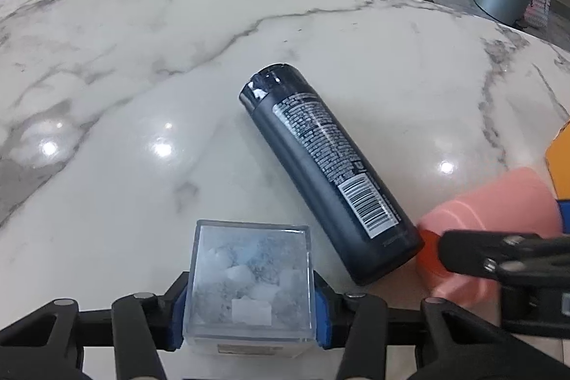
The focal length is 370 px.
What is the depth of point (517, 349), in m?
0.057
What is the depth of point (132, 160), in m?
0.205
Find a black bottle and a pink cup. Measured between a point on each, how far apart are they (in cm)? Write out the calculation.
Black bottle: pixel (372, 236), depth ~ 15.6 cm
Pink cup: pixel (516, 203), depth ~ 14.4 cm
Gap across the image ~ 7.6 cm
Depth gap = 15.6 - 14.4 = 1.2 cm
Distance = sqrt(gap across the image**2 + depth gap**2) = sqrt(7.6**2 + 1.2**2) = 7.7 cm
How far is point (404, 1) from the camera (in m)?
0.339
